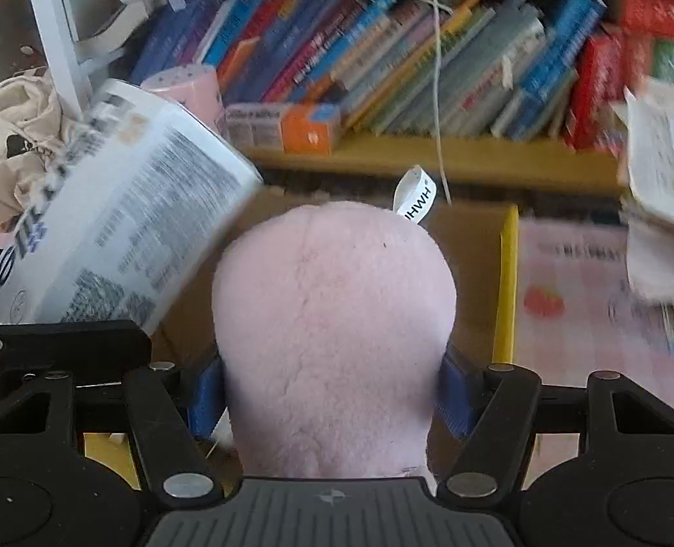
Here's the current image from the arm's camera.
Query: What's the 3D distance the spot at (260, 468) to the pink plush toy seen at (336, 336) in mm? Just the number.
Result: 39
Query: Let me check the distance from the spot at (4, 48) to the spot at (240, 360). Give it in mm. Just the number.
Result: 1055
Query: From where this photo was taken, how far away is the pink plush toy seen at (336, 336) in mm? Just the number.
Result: 111
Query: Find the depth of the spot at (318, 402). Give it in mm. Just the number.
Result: 105
